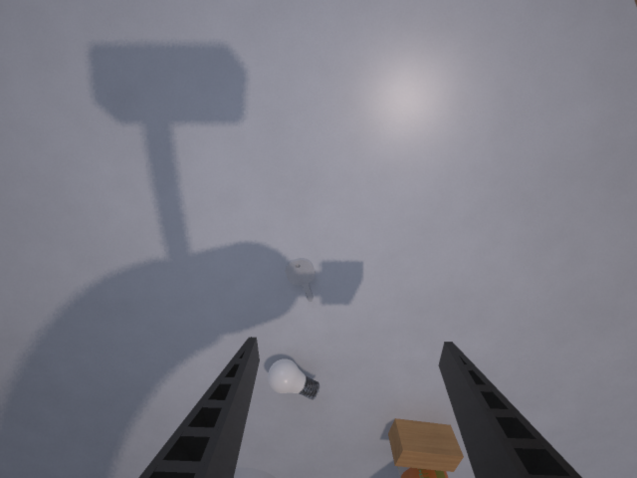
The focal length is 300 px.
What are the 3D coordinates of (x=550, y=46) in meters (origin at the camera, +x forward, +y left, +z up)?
(0.178, -0.139, 0.115)

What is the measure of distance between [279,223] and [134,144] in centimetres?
11.0

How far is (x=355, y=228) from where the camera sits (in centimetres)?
22.7

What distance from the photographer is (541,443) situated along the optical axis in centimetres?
9.8

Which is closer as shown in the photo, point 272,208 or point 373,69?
point 373,69

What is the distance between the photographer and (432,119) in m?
0.20

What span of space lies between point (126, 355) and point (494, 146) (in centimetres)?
35.5

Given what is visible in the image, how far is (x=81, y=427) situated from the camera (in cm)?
32.6

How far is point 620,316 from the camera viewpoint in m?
0.27

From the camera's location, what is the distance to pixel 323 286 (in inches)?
9.82

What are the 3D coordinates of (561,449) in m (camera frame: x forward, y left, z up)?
(0.351, -0.287, -0.249)

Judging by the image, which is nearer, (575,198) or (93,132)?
(93,132)

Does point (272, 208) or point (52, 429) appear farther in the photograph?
point (52, 429)

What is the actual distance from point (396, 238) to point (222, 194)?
135 mm

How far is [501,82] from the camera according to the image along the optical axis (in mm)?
186

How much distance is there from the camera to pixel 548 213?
8.80 inches

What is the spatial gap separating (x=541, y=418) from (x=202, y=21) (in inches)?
18.69
